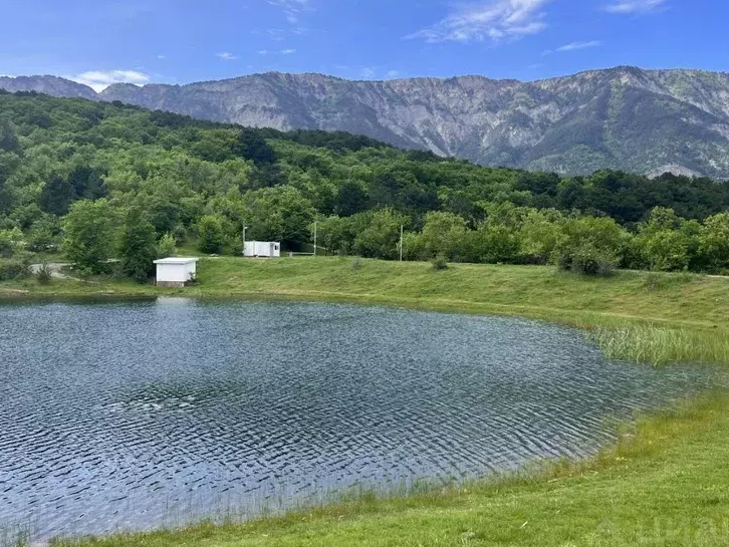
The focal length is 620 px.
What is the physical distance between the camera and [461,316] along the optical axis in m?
71.9

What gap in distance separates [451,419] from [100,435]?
16.6m

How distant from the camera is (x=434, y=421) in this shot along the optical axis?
30.6 metres

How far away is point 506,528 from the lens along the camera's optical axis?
14404mm

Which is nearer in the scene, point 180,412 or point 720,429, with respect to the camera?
point 720,429

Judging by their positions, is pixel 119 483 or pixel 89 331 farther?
pixel 89 331

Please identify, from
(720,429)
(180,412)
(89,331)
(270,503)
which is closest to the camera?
(270,503)

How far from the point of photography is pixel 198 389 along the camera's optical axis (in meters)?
37.0

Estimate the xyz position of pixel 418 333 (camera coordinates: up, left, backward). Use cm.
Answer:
(-572, -507, -5917)

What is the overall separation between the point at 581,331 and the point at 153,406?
138 ft

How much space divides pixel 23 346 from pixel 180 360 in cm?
1608

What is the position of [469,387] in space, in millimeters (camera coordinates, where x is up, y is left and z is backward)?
(-6856, -6269, -37571)

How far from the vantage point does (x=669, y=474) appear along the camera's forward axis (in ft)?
65.0

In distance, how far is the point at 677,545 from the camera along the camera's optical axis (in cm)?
1168

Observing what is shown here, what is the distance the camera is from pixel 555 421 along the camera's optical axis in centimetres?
3066

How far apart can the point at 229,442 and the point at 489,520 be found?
50.0ft

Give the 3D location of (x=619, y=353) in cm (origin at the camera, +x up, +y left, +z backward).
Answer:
(-603, -1911, -4735)

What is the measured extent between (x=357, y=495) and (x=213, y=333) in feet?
131

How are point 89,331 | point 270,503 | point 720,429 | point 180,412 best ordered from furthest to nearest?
point 89,331 → point 180,412 → point 720,429 → point 270,503

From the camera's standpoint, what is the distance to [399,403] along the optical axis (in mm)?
33921

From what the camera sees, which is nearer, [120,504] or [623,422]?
[120,504]

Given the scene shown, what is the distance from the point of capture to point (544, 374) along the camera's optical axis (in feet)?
135

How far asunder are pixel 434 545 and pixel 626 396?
26485 mm
